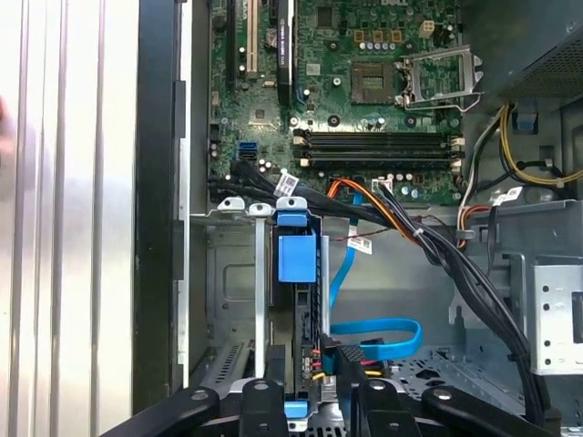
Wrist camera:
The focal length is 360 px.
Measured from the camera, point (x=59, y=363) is 352 millimetres away.
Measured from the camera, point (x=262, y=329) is 204 millimetres away.
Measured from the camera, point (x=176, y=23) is 194 millimetres away.
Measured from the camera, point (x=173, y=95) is 192 millimetres away.
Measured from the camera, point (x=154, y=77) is 190 millimetres away.
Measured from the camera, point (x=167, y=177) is 188 millimetres away.
